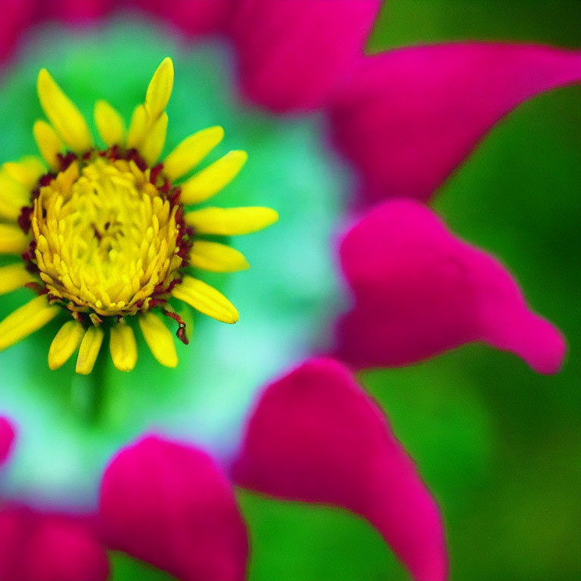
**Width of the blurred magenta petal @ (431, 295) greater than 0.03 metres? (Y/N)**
N

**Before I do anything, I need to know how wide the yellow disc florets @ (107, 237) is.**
~0.014 metres

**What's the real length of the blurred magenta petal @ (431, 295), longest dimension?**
~0.022 metres

